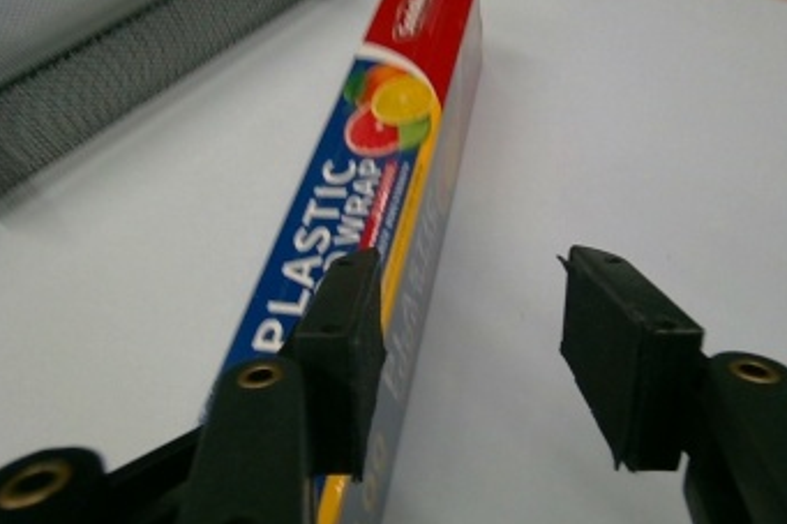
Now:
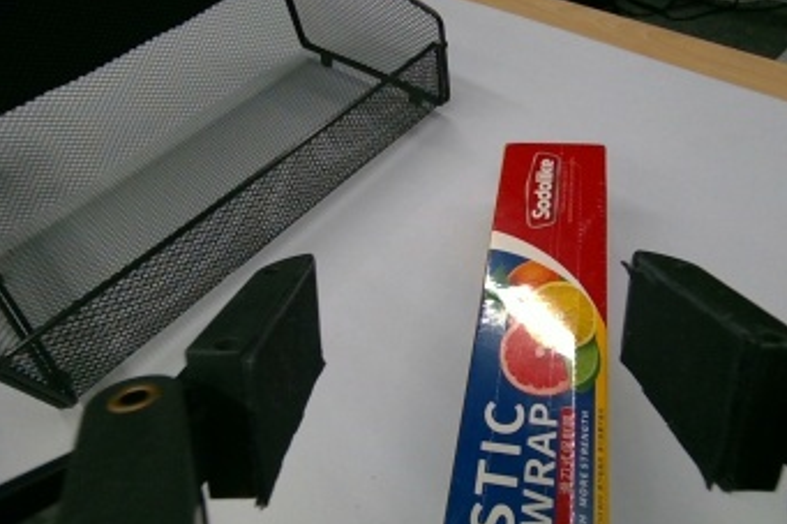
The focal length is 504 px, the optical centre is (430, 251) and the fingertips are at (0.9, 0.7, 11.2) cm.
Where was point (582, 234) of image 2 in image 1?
[439, 43]
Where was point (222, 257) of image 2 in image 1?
[128, 88]
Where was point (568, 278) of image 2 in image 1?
[418, 74]
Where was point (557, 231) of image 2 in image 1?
[417, 42]
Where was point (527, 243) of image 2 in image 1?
[389, 51]
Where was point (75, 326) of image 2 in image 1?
out of view
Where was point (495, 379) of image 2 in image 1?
[336, 144]
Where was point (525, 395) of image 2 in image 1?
[358, 155]
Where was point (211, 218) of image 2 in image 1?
[116, 37]
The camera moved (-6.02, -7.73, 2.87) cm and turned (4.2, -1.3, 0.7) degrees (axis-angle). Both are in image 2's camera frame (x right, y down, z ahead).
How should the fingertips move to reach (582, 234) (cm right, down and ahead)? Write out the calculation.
In image 1: (439, 43)
Lens distortion: small
Corrected for the turn = (439, 43) rotated by (-4.2, 1.3, -0.7) degrees = (448, 85)
Disparity in y = 85 - 234 = -149 px
Pixels from centre = 85 - 251 = -166 px
Depth = (focal length * move down - pixels from centre * move ahead) / disparity = (504 * (-7.73) - (-166) * 2.87) / (-149) = (-3895.92 - (-476.42)) / (-149) = -3419.5 / (-149) = 22.9 cm
Right of the camera = (x - centre x) * depth / focal length = (582 - 430) * 22.9 / 504 = 6.9 cm
Down from the camera = (y - centre y) * depth / focal length = (234 - 251) * 22.9 / 504 = -0.8 cm
From the fingertips = (right, down, depth) - fingertips = (6.9, -0.8, 22.9) - (0.9, 0.7, 11.2) = (6.0, -1.5, 11.7) cm
Between the fingers? no
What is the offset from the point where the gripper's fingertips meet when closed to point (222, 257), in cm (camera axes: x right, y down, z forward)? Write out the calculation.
In image 1: (128, 88)
Lens distortion: small
Corrected for the turn = (128, 88) rotated by (-4.2, 1.3, -0.7) degrees = (148, 133)
Disparity in y = 133 - 257 = -124 px
Pixels from centre = 133 - 251 = -118 px
Depth = (focal length * move down - pixels from centre * move ahead) / disparity = (504 * (-7.73) - (-118) * 2.87) / (-124) = (-3895.92 - (-338.66)) / (-124) = -3557.26 / (-124) = 28.7 cm
Right of the camera = (x - centre x) * depth / focal length = (222 - 430) * 28.7 / 504 = -11.8 cm
Down from the camera = (y - centre y) * depth / focal length = (257 - 251) * 28.7 / 504 = 0.3 cm
From the fingertips = (right, down, depth) - fingertips = (-11.8, 0.3, 28.7) - (0.9, 0.7, 11.2) = (-12.7, -0.4, 17.5) cm
Between the fingers? no
